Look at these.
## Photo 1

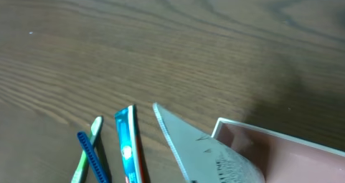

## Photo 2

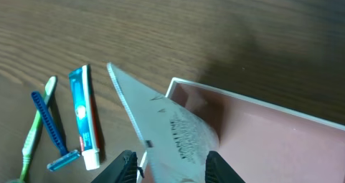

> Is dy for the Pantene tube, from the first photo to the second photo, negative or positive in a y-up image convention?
positive
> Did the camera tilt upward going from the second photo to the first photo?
yes
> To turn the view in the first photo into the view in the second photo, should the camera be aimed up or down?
down
